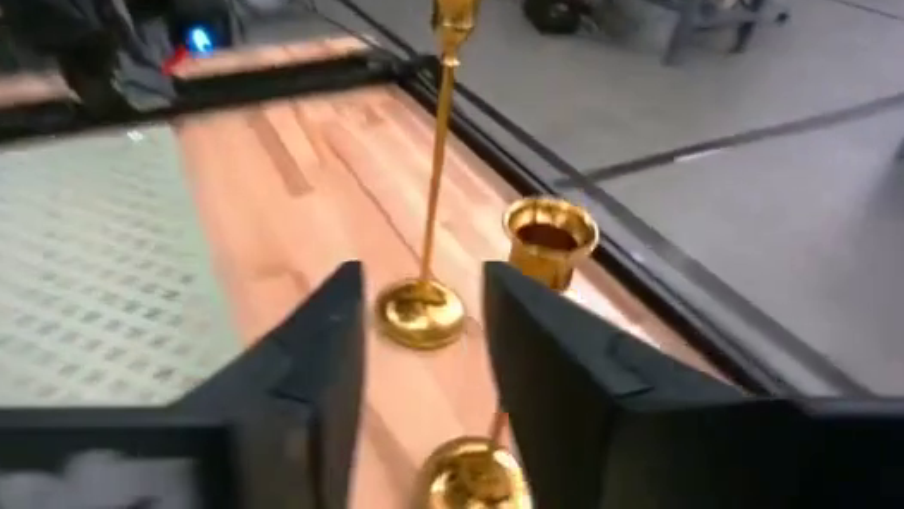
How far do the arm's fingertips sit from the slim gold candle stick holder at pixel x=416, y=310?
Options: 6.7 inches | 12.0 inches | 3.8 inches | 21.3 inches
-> 12.0 inches
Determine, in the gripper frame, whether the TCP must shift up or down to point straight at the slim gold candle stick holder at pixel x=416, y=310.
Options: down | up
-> down
